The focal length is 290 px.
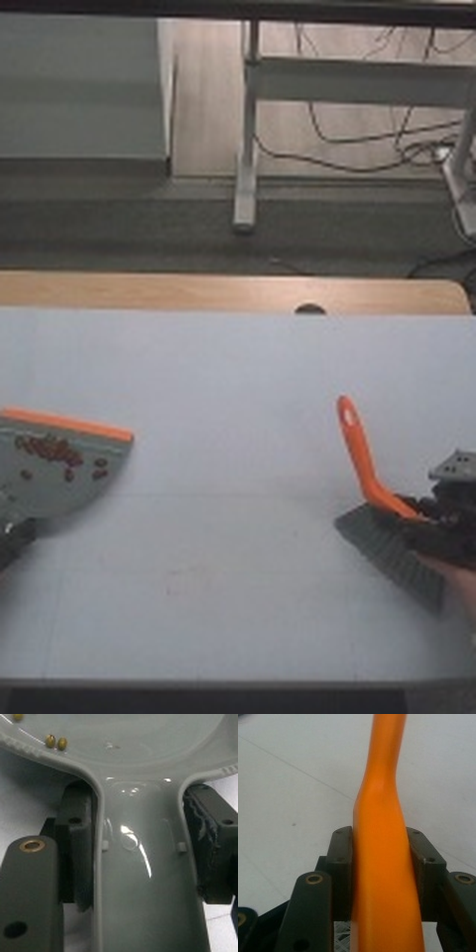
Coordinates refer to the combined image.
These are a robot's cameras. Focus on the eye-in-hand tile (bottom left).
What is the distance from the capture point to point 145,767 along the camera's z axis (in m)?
0.111

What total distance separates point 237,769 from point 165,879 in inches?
1.92

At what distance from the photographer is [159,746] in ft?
0.398

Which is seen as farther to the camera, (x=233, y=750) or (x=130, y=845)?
(x=233, y=750)

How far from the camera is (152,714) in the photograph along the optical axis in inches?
5.04

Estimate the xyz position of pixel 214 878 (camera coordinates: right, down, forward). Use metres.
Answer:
(0.026, 0.012, 0.078)

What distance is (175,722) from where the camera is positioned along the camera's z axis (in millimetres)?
129

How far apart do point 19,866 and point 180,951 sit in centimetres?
4.4

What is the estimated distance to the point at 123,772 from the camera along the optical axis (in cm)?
10.2

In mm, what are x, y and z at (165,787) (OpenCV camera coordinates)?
(15, -15, 94)

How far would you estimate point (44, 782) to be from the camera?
4.45 inches

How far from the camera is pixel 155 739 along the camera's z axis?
123 millimetres

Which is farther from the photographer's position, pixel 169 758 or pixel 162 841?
pixel 169 758

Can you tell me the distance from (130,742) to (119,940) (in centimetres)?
8.0

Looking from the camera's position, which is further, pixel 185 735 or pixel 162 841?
pixel 185 735

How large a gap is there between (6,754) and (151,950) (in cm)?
8.9

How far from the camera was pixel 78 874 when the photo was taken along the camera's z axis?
0.075 meters

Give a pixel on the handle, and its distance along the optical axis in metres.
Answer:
(142, 890), 0.079 metres
